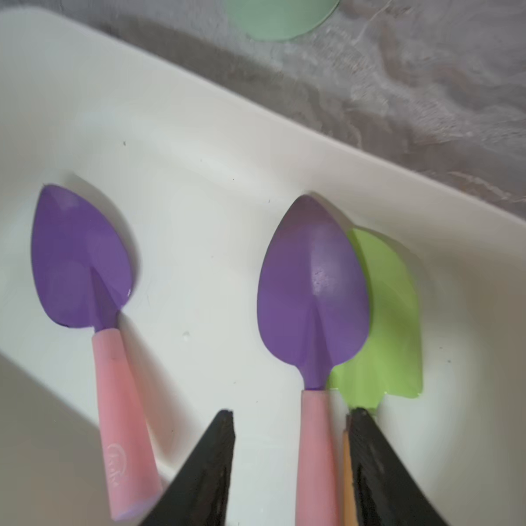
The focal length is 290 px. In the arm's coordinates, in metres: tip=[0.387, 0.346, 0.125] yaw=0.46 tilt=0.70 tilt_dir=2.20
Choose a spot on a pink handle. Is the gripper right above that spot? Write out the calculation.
Pink handle: pixel (134, 488)
Going straight down, the gripper lands at: (322, 382)
Gap right in the picture ≈ -0.107 m
Gap up in the picture ≈ -0.054 m
Picture right, in the arm's axes = (cos(yaw), sin(yaw)) = (cos(0.46), sin(0.46)) = (0.896, 0.444)
Picture up, in the arm's axes = (-sin(yaw), cos(yaw)) = (-0.444, 0.896)
Move = gap right × picture right + gap up × picture up = -0.107 × (0.896, 0.444) + (-0.054) × (-0.444, 0.896) = (-0.072, -0.096) m
Target = tip + move = (0.387, 0.346) + (-0.072, -0.096) = (0.315, 0.250) m
Length of the move = √((-0.072)² + (-0.096)²) = 0.120 m
Lined up (within 0.02 m)? 0.120 ≥ 0.02, so no
